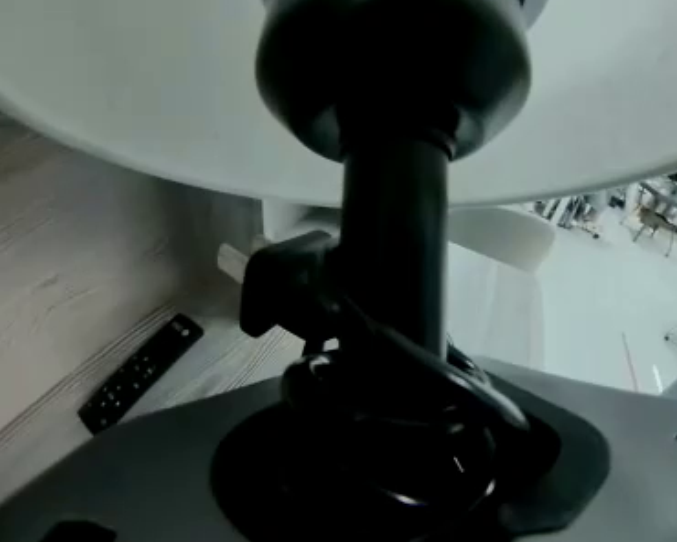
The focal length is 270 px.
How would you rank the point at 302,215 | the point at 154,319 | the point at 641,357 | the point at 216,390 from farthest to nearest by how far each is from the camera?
the point at 641,357, the point at 302,215, the point at 154,319, the point at 216,390

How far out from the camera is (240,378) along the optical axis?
0.30 m

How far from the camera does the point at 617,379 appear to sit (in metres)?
1.03

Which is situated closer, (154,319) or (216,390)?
(216,390)

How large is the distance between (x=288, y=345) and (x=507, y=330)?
11.98 inches

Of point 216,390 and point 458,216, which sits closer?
point 216,390

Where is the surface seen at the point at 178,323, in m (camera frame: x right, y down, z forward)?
(-0.186, 0.063, 0.313)

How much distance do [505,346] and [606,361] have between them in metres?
1.55

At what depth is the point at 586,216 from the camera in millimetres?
2147

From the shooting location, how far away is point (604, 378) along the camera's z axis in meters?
1.05

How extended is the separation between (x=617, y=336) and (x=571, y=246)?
3.345 ft

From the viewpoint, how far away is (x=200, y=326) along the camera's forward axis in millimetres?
320

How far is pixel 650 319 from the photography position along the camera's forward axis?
1.29 meters

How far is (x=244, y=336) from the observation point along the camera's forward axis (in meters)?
0.34

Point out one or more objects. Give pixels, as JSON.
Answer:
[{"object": "black remote", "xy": [138, 372]}, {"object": "cord", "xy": [425, 453]}]

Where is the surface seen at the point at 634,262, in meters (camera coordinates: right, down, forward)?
(2.891, 0.037, 1.804)

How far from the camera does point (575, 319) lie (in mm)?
1345

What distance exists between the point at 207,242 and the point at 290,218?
197 millimetres
